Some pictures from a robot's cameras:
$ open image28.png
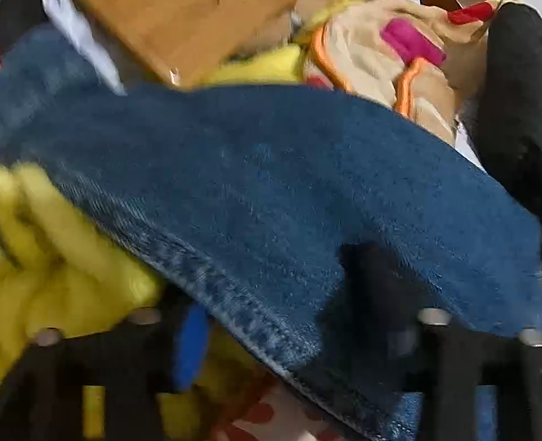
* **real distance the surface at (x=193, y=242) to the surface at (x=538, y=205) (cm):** 26
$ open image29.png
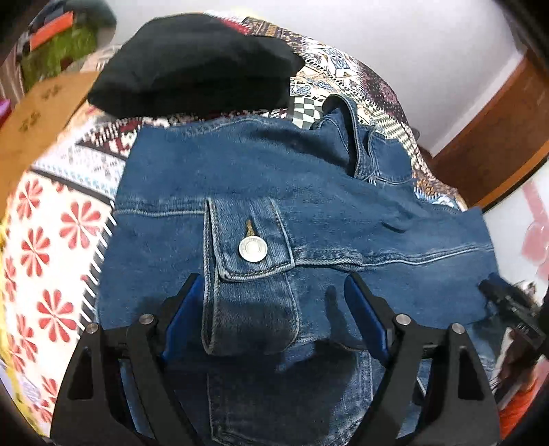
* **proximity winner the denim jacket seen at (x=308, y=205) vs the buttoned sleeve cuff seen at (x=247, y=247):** buttoned sleeve cuff
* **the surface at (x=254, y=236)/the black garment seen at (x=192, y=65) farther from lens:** black garment seen at (x=192, y=65)
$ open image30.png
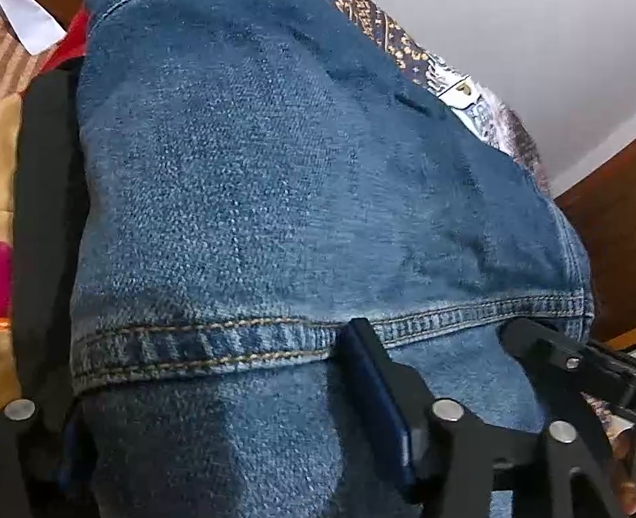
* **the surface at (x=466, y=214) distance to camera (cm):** 17
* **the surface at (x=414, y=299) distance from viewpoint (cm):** 14
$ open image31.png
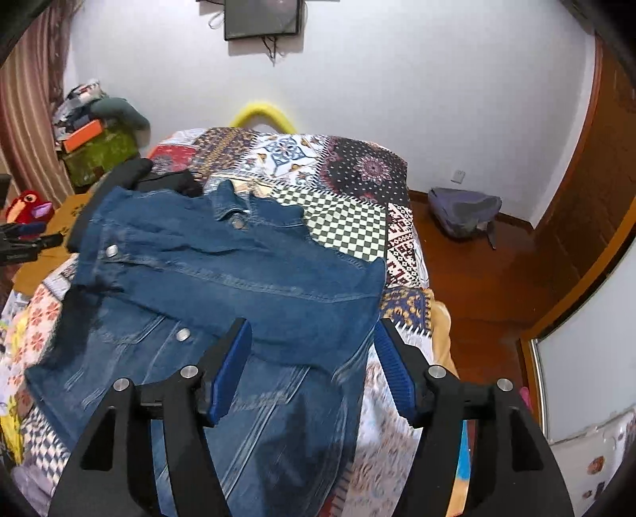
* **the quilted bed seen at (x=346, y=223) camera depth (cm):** 50
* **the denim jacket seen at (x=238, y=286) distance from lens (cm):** 33
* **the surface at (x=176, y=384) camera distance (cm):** 6
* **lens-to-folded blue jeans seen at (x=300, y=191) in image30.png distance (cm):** 11
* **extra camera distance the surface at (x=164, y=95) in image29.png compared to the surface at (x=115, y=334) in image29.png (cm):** 12
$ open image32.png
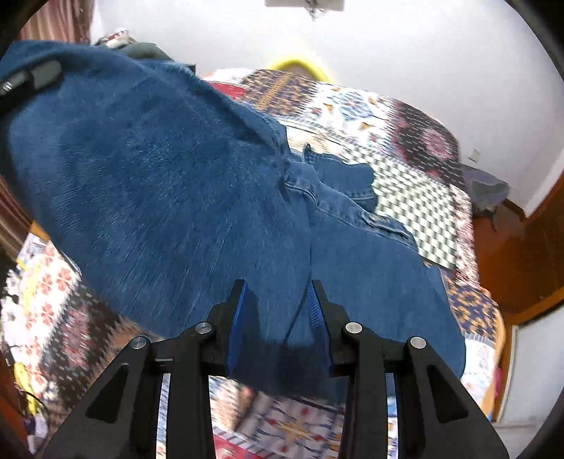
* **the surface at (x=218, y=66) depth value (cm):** 105
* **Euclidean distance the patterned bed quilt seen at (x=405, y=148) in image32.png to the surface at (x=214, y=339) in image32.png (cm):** 50
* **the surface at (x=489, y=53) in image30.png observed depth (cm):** 129
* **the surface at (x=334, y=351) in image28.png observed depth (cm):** 9
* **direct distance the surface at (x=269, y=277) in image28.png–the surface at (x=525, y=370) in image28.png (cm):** 7
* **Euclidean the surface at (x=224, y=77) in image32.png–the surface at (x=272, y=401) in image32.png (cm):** 66
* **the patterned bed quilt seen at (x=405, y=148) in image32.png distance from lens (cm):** 39
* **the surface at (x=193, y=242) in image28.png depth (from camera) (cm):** 9
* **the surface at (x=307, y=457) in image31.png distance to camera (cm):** 16
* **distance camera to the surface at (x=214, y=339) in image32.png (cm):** 7
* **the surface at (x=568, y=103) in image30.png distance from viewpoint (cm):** 154
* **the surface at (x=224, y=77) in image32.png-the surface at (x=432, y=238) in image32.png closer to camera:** surface at (x=432, y=238) in image32.png
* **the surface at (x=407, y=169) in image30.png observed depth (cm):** 15
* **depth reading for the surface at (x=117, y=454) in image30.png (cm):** 7
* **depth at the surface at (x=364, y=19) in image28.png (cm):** 29
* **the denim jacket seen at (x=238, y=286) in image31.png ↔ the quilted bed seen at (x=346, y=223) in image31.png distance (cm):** 27
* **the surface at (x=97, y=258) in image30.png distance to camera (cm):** 8
